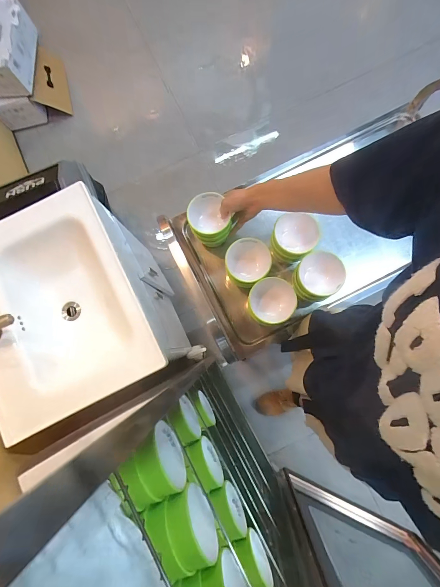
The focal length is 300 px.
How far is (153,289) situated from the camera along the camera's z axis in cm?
115.4

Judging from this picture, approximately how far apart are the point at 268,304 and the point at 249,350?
14.7 centimetres

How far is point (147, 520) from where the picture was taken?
0.460 m

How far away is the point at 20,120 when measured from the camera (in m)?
1.587

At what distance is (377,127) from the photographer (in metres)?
0.870

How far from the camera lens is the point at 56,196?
87.1cm

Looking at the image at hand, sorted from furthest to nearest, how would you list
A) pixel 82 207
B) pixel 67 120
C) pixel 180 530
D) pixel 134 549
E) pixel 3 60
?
pixel 67 120 → pixel 3 60 → pixel 82 207 → pixel 180 530 → pixel 134 549

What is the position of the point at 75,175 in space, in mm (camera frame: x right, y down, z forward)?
(-535, -438, 1111)

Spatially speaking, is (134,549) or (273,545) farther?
(273,545)

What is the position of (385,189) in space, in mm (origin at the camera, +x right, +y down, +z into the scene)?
(214, -135, 390)

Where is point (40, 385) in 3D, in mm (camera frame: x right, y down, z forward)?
(-474, 243, 793)

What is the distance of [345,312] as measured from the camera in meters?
0.623

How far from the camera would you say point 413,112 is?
86.2 centimetres

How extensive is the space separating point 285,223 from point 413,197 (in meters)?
0.431

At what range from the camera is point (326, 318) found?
0.633 meters

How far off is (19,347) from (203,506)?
0.656 metres

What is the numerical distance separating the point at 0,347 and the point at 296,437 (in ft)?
4.333

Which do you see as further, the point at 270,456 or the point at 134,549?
the point at 270,456

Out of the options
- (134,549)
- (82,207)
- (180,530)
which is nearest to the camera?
(134,549)

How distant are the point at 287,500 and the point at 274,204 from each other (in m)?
1.114

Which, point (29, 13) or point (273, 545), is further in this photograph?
point (29, 13)

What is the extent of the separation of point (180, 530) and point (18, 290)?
0.829 metres

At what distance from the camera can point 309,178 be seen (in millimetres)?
574
